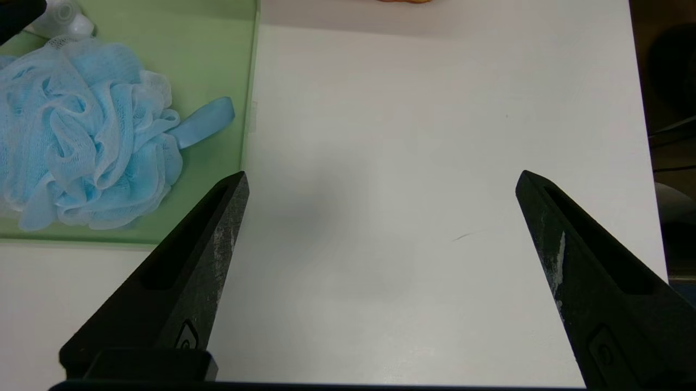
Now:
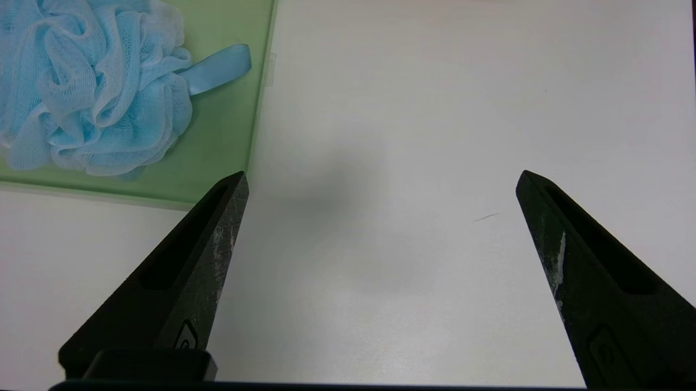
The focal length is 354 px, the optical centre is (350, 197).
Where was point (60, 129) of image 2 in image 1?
[65, 192]
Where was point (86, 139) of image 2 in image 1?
[88, 198]
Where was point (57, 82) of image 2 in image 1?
[62, 155]
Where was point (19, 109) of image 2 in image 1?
[29, 180]
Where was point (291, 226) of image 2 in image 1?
[280, 260]
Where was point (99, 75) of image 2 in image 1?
[97, 144]
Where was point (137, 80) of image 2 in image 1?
[132, 144]
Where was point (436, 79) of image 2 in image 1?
[405, 113]
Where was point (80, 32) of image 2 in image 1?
[81, 110]
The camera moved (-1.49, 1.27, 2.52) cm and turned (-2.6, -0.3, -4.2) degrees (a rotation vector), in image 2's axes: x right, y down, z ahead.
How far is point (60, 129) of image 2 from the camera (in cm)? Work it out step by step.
Same point in image 1: (65, 192)
Lens distortion: small
Without the rotation = (65, 192) rotated by (2.6, 0.3, 4.2) degrees = (69, 155)
Shift in y = 155 − 129 = 26 px
Pixels from centre = 155 − 197 = -42 px
Depth = (focal length × move down − pixels from centre × move ahead) ÷ shift = (354 × 1.27 − (-42) × 2.52) ÷ 26 = (449.58 − (-105.84)) ÷ 26 = 555.42 ÷ 26 = 21.4 cm
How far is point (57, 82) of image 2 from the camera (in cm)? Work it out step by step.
Same point in image 1: (62, 155)
Lens distortion: small
Without the rotation = (62, 155) rotated by (2.6, 0.3, 4.2) degrees = (67, 118)
Shift in y = 118 − 82 = 36 px
Pixels from centre = 118 − 197 = -79 px
Depth = (focal length × move down − pixels from centre × move ahead) ÷ shift = (354 × 1.27 − (-79) × 2.52) ÷ 36 = (449.58 − (-199.08)) ÷ 36 = 648.66 ÷ 36 = 18.0 cm
